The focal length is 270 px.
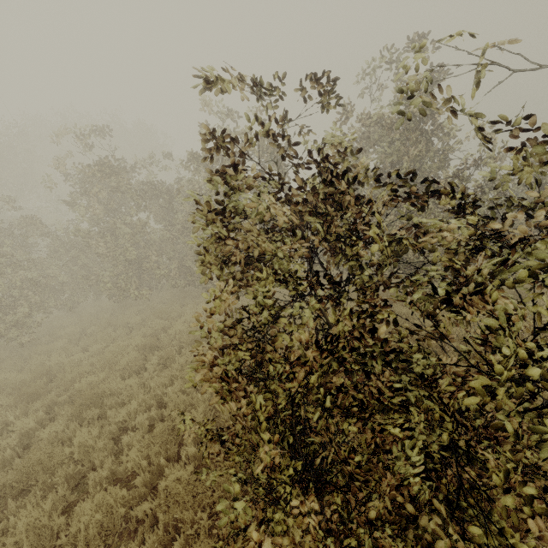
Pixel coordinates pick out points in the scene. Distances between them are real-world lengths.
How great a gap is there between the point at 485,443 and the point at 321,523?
131 cm

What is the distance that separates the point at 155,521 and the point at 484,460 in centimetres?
425

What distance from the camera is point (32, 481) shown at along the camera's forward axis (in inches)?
184

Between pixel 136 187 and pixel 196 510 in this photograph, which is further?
pixel 136 187

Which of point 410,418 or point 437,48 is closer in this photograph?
point 410,418

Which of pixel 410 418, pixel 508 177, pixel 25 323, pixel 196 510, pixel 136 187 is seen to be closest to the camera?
pixel 410 418

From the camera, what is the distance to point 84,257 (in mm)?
11758

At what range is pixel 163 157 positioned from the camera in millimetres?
11688

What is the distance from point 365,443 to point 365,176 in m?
2.29

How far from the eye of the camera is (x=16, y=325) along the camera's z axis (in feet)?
32.2

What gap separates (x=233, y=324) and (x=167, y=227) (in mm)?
10671

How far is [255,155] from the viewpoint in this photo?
28.4 ft

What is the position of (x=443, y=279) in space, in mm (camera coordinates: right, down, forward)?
(1467, 48, 2365)

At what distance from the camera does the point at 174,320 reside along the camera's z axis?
10.8m

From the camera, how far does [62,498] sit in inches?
166

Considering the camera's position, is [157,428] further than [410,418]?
Yes

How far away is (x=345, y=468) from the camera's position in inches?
56.6

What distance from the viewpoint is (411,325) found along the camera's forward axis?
7562 mm

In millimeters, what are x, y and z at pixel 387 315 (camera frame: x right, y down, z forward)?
(695, 255, 1680)

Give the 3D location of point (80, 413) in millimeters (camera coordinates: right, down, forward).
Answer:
(-4239, 3074, 6016)

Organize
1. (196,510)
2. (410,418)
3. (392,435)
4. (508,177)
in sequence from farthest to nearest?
(196,510)
(508,177)
(410,418)
(392,435)

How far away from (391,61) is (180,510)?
10.4 meters

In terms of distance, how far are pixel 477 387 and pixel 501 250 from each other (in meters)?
0.82
